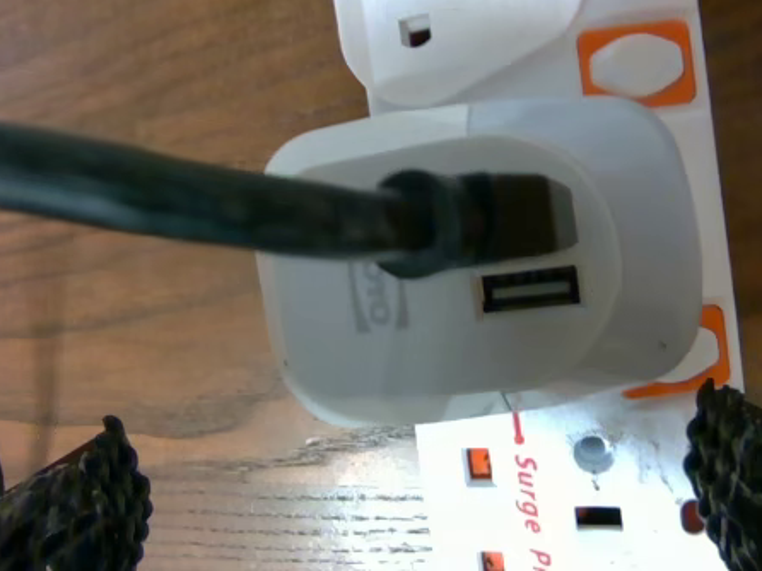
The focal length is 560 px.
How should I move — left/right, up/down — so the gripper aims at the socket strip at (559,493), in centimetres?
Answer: Right 3.3 cm, down 1.7 cm.
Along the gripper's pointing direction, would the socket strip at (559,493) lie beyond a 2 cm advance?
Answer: No.
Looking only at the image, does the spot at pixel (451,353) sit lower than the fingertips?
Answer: No.
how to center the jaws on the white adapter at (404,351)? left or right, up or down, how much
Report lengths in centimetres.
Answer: Right 0.1 cm, up 2.5 cm.
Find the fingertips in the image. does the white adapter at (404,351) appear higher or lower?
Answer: Higher.
